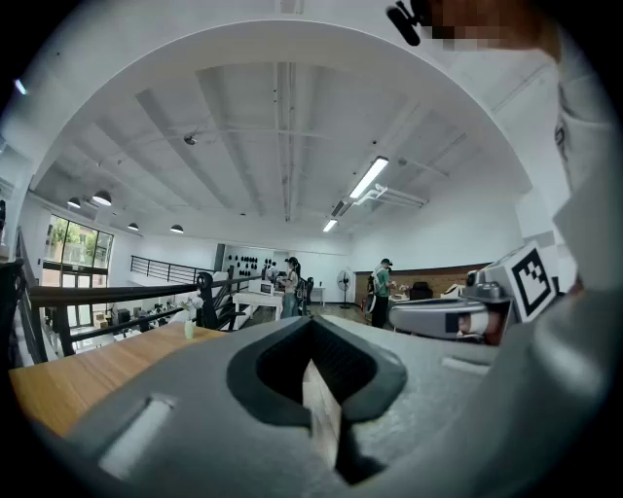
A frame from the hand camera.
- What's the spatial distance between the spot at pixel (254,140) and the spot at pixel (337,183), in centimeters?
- Around 211.1 centimeters
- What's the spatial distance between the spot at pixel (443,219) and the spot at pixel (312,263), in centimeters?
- Around 479.7 centimeters
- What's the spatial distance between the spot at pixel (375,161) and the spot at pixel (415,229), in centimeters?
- Around 202.0 centimeters
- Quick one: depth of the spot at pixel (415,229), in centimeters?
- Around 300.7 centimeters
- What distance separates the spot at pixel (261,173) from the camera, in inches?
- Around 138.6 inches
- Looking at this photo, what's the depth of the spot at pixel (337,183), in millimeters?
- Around 3472 millimeters
